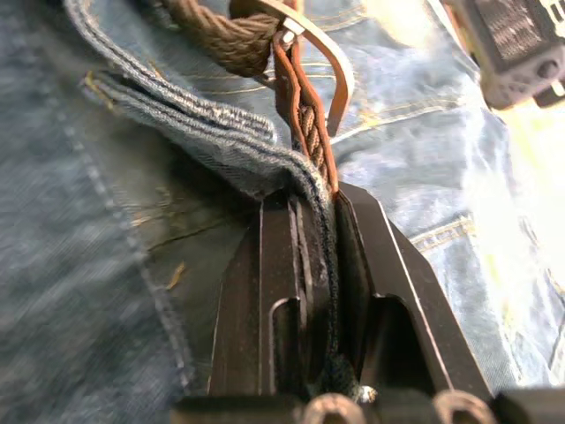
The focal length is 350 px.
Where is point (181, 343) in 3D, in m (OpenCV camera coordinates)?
(-0.025, 0.034, 0.087)

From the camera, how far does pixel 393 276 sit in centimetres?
6.0

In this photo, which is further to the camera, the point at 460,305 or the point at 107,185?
the point at 460,305

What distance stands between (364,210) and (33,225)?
7.7cm

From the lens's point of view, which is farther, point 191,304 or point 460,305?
point 460,305

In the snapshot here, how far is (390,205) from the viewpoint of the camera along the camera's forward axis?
18.3cm

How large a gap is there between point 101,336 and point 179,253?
2.7 cm

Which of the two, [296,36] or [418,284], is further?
[296,36]

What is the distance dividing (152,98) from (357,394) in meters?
0.077

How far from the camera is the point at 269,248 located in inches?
2.59

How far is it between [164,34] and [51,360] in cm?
10.6

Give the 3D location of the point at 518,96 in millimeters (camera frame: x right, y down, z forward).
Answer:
(348, -165, 502)

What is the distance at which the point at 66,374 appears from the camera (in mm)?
74

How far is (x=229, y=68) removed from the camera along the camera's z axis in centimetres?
10.6

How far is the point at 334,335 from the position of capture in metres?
0.066

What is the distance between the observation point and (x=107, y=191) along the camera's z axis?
9.2 cm

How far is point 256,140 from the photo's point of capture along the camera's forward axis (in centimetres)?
7.7
